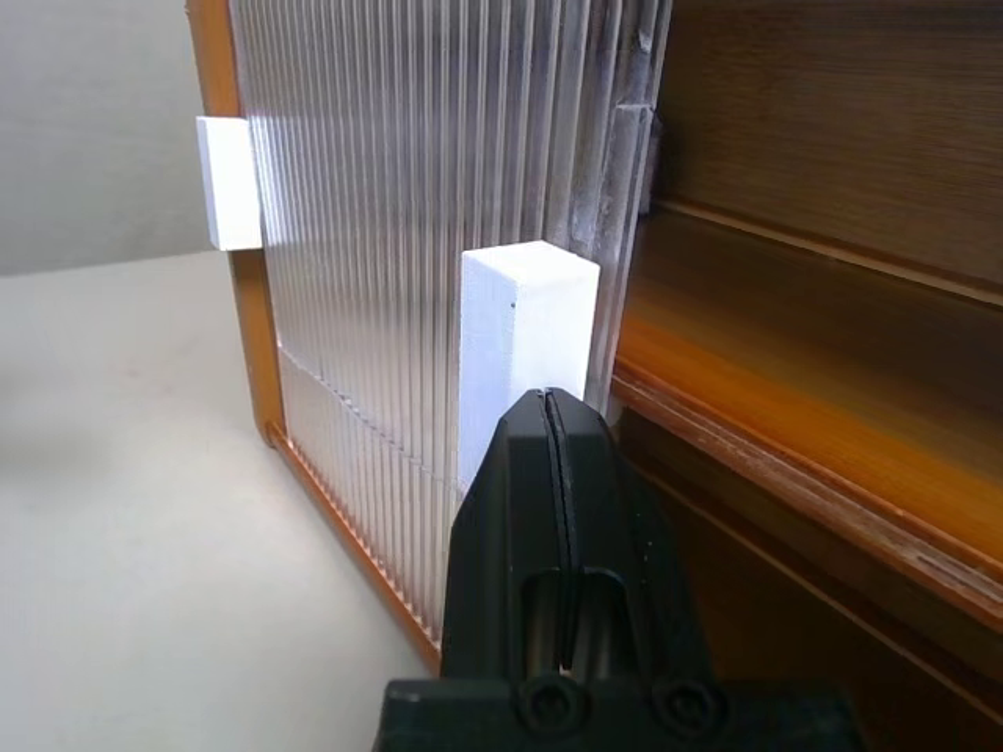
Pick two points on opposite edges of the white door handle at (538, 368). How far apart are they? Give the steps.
Actual size ≈ 2.3 cm
Endpoints: (460, 367), (587, 370)
Apparent size = √((587 - 460)² + (370 - 367)²) = 127 px
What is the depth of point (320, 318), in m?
0.224
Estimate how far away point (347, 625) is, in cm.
25.1
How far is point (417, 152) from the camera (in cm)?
14.7
